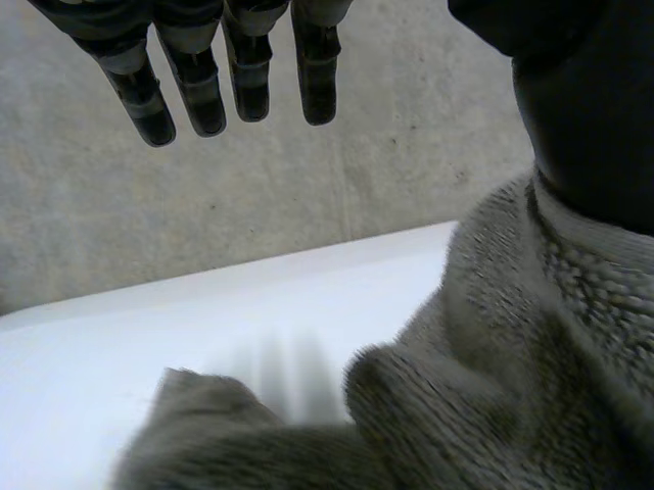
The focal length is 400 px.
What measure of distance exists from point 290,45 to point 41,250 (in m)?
0.496

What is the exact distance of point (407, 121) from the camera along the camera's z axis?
2.156 ft

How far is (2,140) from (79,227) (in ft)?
0.513

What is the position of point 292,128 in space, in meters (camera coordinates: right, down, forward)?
(-0.056, -0.190, 0.632)

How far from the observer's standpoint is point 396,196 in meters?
0.680

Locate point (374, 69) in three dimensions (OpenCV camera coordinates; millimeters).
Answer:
(74, -283, 633)

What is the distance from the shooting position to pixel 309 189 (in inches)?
25.81

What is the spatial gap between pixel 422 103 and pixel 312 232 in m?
0.278

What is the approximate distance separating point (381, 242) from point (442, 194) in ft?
0.470

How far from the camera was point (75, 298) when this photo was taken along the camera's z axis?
632 mm

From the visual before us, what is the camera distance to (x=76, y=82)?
575mm

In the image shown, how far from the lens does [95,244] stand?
2.042 feet

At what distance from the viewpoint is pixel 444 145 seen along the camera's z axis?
0.674 m

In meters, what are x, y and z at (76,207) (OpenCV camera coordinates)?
(-0.385, -0.062, 0.608)

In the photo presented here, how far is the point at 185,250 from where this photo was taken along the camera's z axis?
25.38 inches

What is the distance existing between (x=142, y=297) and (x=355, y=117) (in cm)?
42.2

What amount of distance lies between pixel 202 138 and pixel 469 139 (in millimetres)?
438

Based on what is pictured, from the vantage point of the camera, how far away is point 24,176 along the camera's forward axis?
23.18 inches
